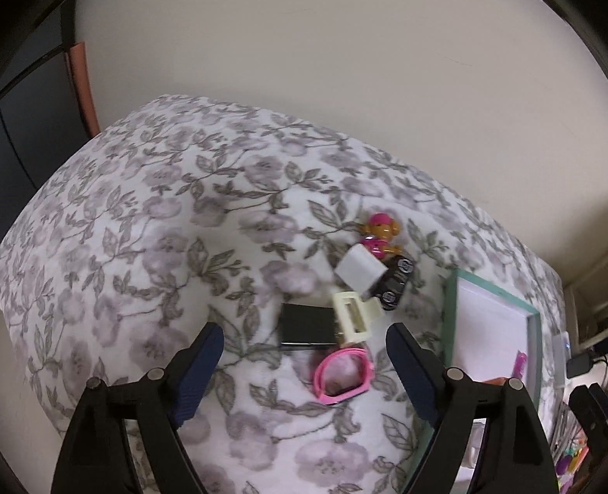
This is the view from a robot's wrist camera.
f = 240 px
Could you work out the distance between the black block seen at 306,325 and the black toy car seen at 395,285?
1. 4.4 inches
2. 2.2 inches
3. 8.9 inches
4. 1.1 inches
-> 1. 4.4 inches
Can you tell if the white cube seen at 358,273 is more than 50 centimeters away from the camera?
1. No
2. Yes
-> 1. No
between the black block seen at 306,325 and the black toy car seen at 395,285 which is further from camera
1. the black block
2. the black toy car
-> 2. the black toy car
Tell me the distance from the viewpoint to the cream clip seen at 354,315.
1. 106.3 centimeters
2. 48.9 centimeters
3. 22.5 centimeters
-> 3. 22.5 centimeters
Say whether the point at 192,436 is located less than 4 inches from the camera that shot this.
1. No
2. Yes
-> 1. No
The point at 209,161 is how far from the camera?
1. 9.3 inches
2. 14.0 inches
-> 2. 14.0 inches
